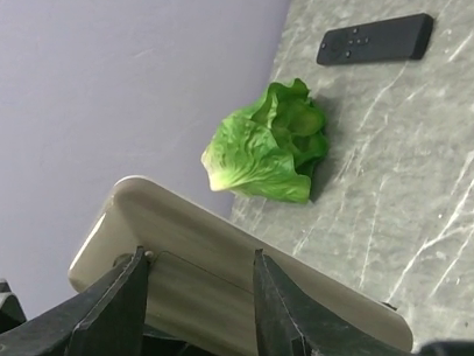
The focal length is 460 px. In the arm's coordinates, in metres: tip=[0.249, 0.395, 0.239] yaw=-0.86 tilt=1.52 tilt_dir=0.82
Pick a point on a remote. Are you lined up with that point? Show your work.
Remote: pixel (395, 39)
Spot straight below the gripper: (226, 269)
Offset right in the picture ≈ -0.044 m, ignoring height (the point only appears right of the landing spot because of the viewpoint)
Offset up in the picture ≈ 0.281 m
Picture right, in the arm's axes = (cos(yaw), sin(yaw)) = (cos(-0.86), sin(-0.86)) = (0.652, -0.758)
Picture up, in the arm's axes = (-sin(yaw), cos(yaw)) = (0.758, 0.652)
Move = offset right × picture right + offset up × picture up = -0.044 × (0.652, -0.758) + 0.281 × (0.758, 0.652) = (0.184, 0.217) m
Target = tip + move = (0.249, 0.395) + (0.184, 0.217) = (0.433, 0.612) m
Length of the move = √(0.184² + 0.217²) = 0.285 m
Lined up (within 0.02 m)? 0.285 ≥ 0.02, so no
